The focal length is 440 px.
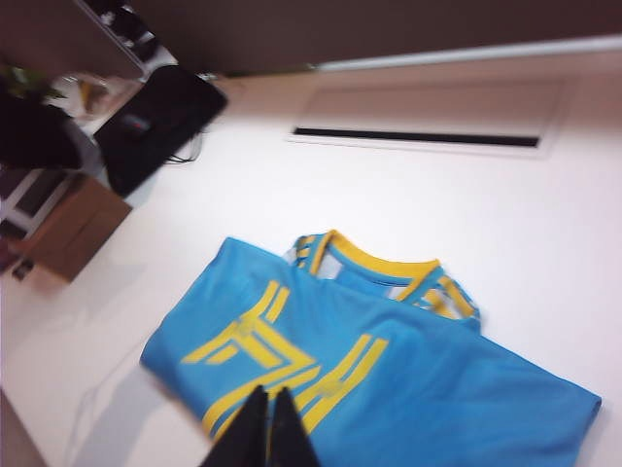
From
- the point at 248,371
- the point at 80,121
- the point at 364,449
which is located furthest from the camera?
the point at 80,121

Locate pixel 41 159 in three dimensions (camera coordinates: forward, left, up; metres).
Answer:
(0.718, 0.445, 0.118)

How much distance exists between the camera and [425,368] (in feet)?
1.221

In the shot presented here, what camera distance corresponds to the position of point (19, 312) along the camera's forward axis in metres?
0.813

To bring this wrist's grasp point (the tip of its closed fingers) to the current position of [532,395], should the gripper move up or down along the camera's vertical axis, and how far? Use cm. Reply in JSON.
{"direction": "down", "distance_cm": 8.2}

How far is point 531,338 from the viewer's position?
14.32 inches

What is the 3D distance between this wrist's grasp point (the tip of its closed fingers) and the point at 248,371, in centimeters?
37.9

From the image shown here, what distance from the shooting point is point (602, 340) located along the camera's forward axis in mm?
338

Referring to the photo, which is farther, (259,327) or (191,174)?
(191,174)

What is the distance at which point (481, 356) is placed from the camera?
0.357 metres

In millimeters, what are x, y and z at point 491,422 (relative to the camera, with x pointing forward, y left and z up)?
(328, -129, -140)

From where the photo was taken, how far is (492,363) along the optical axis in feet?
1.151

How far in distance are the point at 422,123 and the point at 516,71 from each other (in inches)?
4.85

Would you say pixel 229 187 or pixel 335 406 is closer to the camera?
pixel 335 406

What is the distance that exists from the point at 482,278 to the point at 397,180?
0.172m

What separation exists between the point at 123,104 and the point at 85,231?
0.530 meters

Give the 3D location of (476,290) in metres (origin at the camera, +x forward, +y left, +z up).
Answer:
(0.409, -0.148, -0.054)

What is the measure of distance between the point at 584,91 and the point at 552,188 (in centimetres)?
12.8

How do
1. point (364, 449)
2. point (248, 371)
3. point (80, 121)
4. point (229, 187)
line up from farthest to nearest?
point (80, 121)
point (229, 187)
point (248, 371)
point (364, 449)

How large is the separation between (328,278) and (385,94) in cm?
30.6

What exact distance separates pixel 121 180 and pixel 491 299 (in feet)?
2.434

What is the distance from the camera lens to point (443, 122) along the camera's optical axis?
0.554 m

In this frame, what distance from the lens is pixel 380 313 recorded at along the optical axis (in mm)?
429

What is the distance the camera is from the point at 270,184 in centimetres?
66.0

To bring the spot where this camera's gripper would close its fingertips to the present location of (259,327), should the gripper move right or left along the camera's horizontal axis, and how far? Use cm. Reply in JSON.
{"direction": "left", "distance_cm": 5.5}

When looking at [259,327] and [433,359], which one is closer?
[433,359]

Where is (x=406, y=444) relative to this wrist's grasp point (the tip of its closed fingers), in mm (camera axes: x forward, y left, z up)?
(238, -77, -122)
